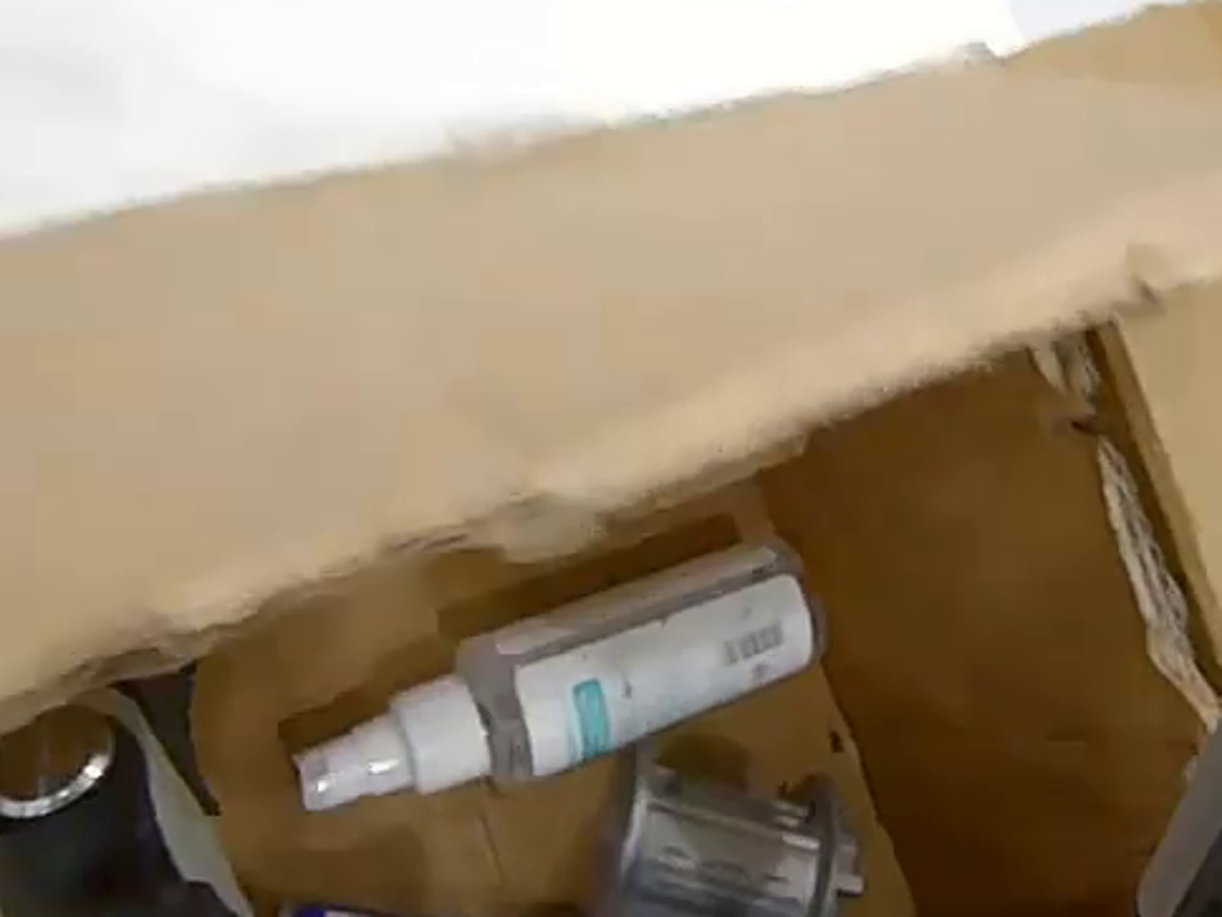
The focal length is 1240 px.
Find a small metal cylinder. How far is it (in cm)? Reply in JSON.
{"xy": [730, 867], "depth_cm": 32.4}
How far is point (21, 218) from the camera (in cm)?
31.6
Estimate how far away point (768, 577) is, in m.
0.34
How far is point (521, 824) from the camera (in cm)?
33.3
